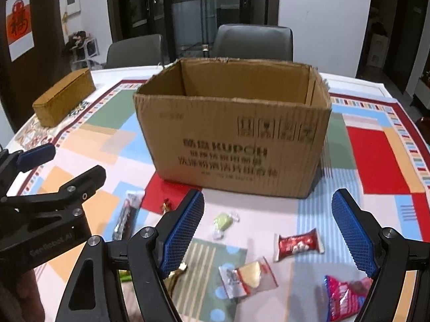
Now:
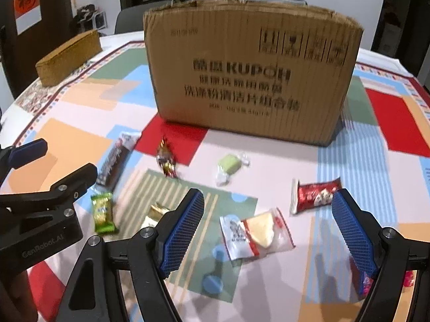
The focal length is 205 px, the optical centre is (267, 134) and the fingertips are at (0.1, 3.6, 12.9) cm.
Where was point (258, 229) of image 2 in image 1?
[248, 274]
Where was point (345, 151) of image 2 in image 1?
[323, 200]
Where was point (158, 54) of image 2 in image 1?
[150, 131]
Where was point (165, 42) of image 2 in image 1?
[155, 122]
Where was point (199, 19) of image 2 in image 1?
[182, 106]
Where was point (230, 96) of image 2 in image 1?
[218, 166]
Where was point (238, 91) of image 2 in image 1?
[224, 163]
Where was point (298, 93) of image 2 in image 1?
[275, 164]
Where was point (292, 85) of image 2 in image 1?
[269, 158]
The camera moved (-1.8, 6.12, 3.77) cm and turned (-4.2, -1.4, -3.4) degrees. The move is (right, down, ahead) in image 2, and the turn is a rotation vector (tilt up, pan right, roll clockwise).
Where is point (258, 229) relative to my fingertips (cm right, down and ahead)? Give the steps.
In image 1: (248, 274)
Lens distortion: too large to triangulate
Depth ≈ 16.5 cm
Right of the camera ≈ -0.8 cm
Down from the camera ≈ 8.3 cm
From the fingertips = (right, down, depth) - fingertips = (-0.8, 8.3, 16.5) - (0.1, 3.6, 12.9) = (-0.9, 4.7, 3.6) cm
Is that point where the fingertips would close? no
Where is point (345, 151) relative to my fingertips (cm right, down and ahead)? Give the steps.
In image 1: (323, 200)
Lens distortion: too large to triangulate
Depth ≈ 25.5 cm
Right of the camera ≈ 10.2 cm
Down from the camera ≈ 2.2 cm
From the fingertips = (right, down, depth) - fingertips = (10.2, 2.2, 25.5) - (0.1, 3.6, 12.9) = (10.1, -1.4, 12.6) cm
Is that point where the fingertips would close? no
